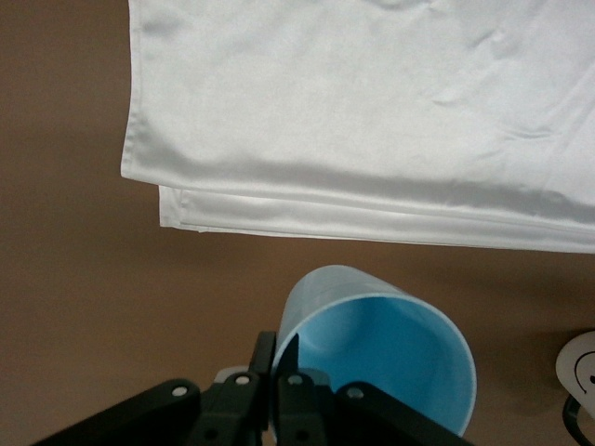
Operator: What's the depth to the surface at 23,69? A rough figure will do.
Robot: 37 cm
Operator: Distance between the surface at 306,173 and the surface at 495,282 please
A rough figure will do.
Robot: 25 cm
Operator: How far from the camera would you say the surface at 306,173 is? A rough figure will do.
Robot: 38 cm
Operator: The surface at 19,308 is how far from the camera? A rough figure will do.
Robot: 45 cm
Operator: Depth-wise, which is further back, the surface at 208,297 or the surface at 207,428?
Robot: the surface at 208,297
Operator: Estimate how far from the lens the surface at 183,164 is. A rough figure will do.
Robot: 38 cm
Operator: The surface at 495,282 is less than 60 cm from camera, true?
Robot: yes
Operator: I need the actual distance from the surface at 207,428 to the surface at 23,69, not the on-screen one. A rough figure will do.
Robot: 45 cm
